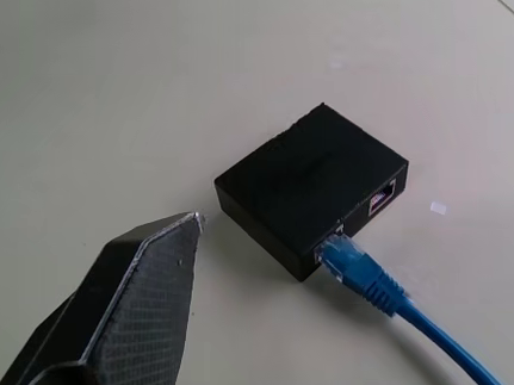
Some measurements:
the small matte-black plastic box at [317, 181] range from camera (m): 0.173
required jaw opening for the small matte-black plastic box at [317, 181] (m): 0.060
